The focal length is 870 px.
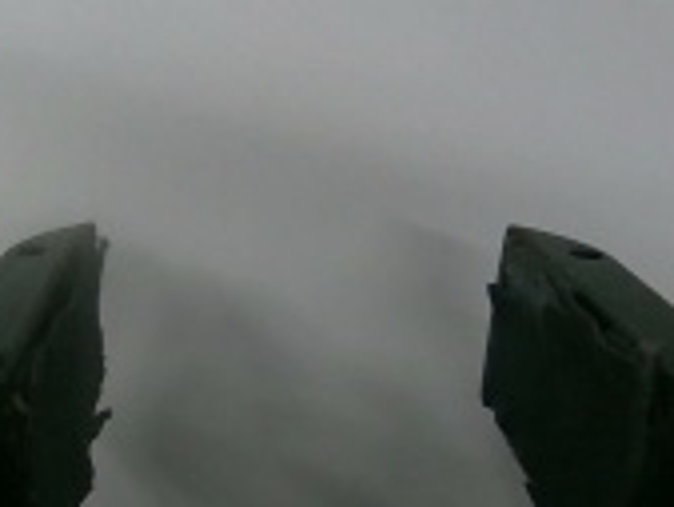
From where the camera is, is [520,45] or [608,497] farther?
[520,45]

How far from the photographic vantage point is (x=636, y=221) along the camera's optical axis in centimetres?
13.5

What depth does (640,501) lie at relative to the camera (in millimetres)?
74

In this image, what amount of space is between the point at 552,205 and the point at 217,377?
56 millimetres

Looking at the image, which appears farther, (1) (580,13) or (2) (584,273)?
(1) (580,13)

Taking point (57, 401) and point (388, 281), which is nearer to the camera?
point (57, 401)

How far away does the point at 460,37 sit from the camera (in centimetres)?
14.5

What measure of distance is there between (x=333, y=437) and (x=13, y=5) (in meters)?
0.09

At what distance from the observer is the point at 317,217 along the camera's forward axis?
0.421 feet

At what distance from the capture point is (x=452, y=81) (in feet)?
0.46

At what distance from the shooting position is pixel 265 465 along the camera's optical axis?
11.3 centimetres

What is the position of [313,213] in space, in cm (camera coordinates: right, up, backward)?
(-0.4, 0.6, -12.8)

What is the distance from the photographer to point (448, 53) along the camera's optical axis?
143 millimetres

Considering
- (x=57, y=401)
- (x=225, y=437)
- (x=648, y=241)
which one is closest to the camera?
(x=57, y=401)

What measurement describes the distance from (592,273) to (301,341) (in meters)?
0.04

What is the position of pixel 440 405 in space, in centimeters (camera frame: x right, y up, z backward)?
(1.3, -2.0, -11.9)

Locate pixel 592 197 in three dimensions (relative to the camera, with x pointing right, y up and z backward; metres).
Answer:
(0.037, 0.008, -0.136)

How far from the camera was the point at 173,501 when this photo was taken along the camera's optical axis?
0.361 ft

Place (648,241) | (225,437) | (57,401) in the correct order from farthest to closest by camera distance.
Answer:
(648,241) > (225,437) > (57,401)

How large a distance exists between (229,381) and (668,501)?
59mm

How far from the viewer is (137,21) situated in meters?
0.14

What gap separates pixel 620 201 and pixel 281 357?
2.23 inches
